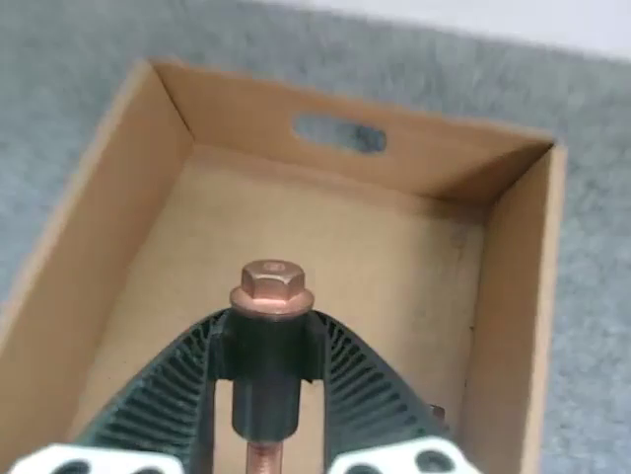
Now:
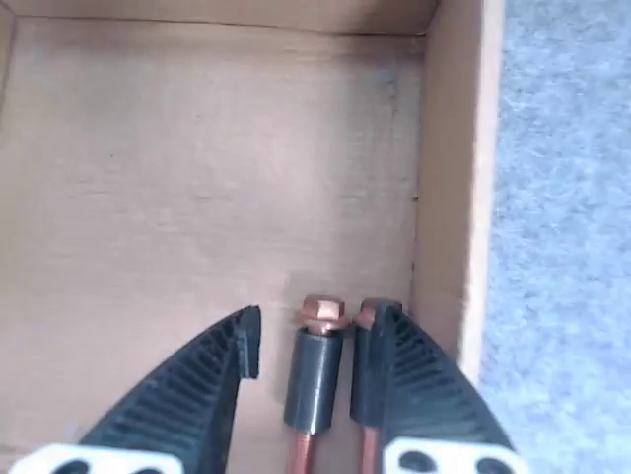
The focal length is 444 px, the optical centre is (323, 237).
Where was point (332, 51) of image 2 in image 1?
[418, 207]
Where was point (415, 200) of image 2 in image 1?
[471, 329]
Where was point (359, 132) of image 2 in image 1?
[431, 268]
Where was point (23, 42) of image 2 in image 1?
[191, 158]
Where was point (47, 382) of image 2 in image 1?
hidden
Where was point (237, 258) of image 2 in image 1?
hidden
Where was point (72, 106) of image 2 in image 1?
[217, 209]
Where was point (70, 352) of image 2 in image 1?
hidden
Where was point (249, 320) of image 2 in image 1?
on the gripper
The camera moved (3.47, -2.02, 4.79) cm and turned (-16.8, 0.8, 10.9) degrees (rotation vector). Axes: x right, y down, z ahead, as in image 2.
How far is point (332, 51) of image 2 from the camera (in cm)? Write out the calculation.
Match in image 1: (418, 207)
Lens distortion: small
Without the rotation = (418, 207) rotated by (16.8, -0.8, -10.9) degrees = (397, 52)
Shift in x = 397 − 332 = 65 px
Pixels from centre = 397 − 323 = 74 px
Depth = (focal length × move right − pixels from centre × move ahead) / shift = (444 × 3.47 − 74 × 4.79) / 65 = (1540.68 − 354.46) / 65 = 1186.22 / 65 = 18.2 cm
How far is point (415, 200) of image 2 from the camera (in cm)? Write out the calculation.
Match in image 1: (471, 329)
Lens distortion: small
Without the rotation = (471, 329) rotated by (16.8, -0.8, -10.9) degrees = (465, 169)
Shift in x = 465 − 415 = 50 px
Pixels from centre = 465 − 323 = 142 px
Depth = (focal length × move right − pixels from centre × move ahead) / shift = (444 × 3.47 − 142 × 4.79) / 50 = (1540.68 − 680.18) / 50 = 860.5 / 50 = 17.2 cm
